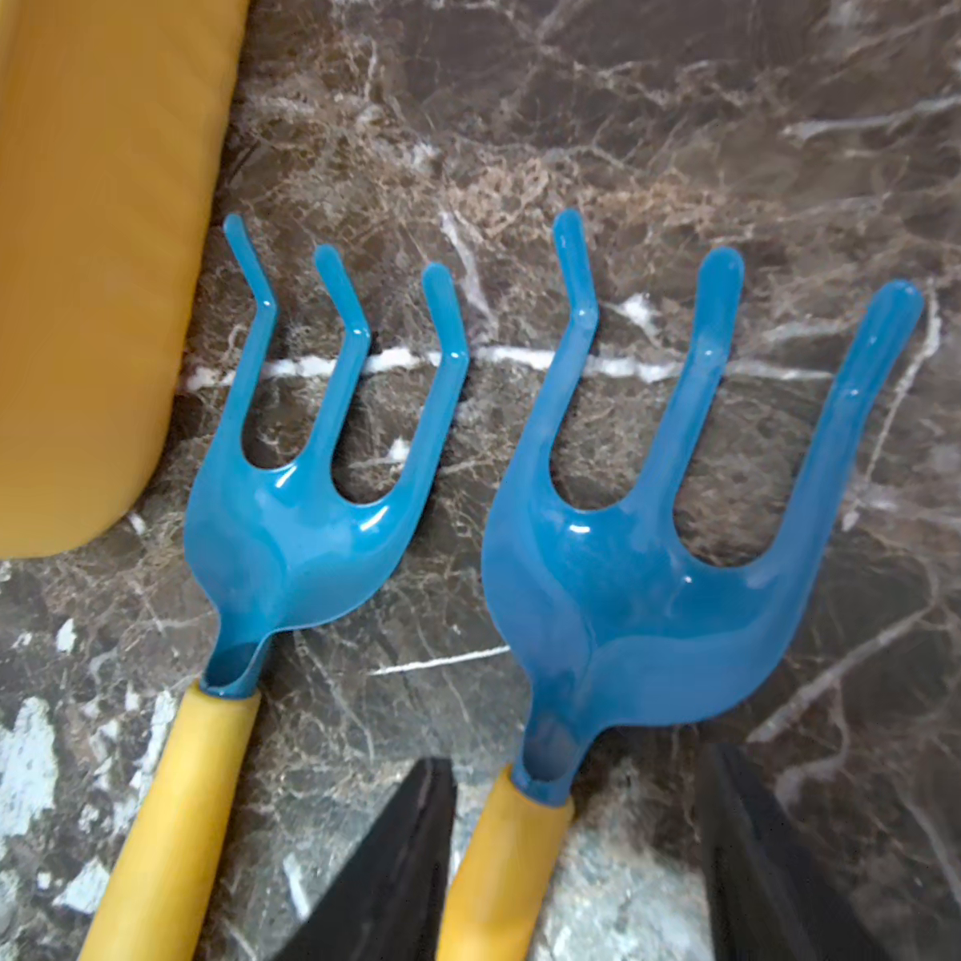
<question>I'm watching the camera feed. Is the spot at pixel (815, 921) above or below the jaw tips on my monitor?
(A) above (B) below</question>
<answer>(B) below</answer>
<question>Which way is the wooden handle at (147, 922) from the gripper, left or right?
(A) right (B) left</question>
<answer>(B) left</answer>
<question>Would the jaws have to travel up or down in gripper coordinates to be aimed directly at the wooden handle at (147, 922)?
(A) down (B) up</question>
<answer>(A) down</answer>
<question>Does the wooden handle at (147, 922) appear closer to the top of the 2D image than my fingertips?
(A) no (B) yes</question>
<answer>(A) no</answer>
